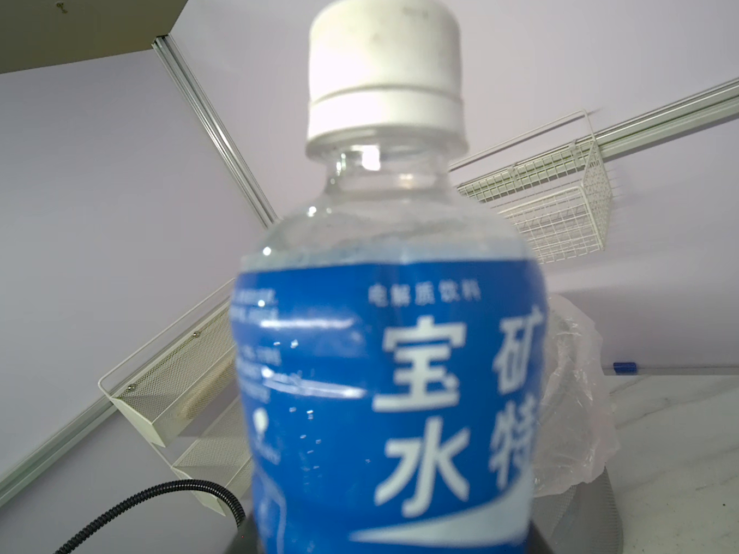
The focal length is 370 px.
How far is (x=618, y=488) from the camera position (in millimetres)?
506

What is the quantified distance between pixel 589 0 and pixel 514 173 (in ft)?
0.72

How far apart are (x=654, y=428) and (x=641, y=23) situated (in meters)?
0.52

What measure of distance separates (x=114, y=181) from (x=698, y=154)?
978mm

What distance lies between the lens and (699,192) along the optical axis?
0.48m

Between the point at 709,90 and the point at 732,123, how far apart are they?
52 millimetres

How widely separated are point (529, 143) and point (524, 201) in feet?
0.29

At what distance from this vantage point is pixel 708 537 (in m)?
0.42

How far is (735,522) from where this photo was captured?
0.42m

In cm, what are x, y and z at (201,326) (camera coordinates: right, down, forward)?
(-35.7, 9.8, 80.3)

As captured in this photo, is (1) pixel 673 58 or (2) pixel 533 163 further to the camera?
(2) pixel 533 163

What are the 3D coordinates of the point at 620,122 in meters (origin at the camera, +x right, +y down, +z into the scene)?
(0.339, -0.195, 0.474)

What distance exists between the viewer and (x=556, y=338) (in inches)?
15.66

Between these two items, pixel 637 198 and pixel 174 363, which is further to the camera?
pixel 174 363

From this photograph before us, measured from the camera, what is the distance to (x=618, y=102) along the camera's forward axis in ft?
1.52

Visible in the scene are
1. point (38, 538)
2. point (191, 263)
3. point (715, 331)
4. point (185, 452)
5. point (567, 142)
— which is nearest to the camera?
point (567, 142)

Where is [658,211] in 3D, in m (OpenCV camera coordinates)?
(0.420, -0.089, 0.515)

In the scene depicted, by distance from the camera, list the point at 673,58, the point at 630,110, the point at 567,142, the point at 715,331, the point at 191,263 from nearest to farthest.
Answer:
the point at 673,58 → the point at 630,110 → the point at 567,142 → the point at 715,331 → the point at 191,263

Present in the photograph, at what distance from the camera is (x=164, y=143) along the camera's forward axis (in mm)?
819

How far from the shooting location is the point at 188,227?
836mm

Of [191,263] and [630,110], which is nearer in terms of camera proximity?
[630,110]

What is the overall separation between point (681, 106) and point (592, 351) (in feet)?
1.05

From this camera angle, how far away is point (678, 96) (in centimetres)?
43.1
